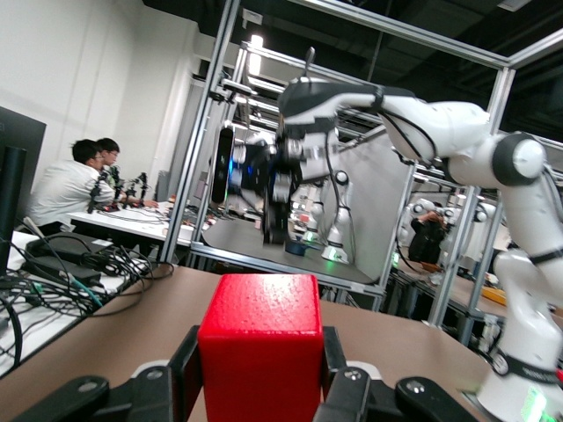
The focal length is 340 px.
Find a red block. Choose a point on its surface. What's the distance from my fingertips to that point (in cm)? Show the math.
Where the fingertips would meet: at (262, 343), depth ≈ 16.4 cm
Red block: at (260, 330), depth ≈ 13.1 cm
Ahead = object depth - fingertip depth = 13.1 - 16.4 = -3.3 cm
Right of the fingertips ≈ 0.1 cm
Down from the fingertips ≈ -1.8 cm
Total distance = √(ahead² + right² + down²) = √((-3.3)² + 0.1² + (-1.8)²) = 3.8 cm
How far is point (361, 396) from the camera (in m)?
0.10
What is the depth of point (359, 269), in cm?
256.7
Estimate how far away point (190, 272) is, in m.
1.34
